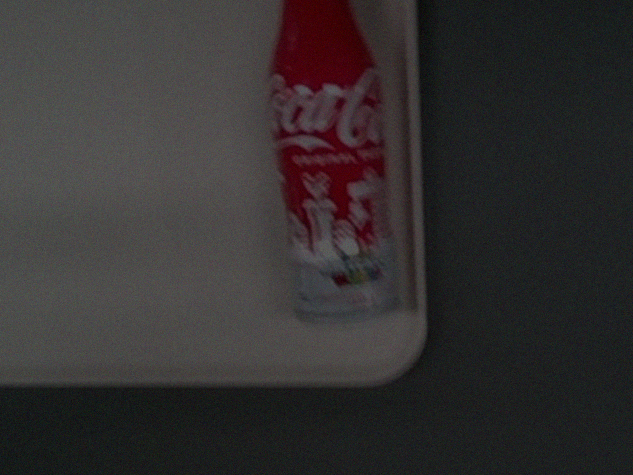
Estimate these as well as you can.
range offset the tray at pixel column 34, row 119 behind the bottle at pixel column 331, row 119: 7.1 cm.
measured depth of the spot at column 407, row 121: 40.4 cm.
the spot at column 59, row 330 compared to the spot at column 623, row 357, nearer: The spot at column 623, row 357.
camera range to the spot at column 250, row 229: 43.3 cm.
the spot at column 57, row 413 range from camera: 47.8 cm.
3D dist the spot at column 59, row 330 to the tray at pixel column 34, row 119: 11.4 cm.
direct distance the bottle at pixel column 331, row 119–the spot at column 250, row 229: 8.8 cm.
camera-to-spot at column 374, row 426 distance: 44.2 cm.
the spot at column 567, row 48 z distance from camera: 38.0 cm.
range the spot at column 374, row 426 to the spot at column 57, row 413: 18.0 cm.
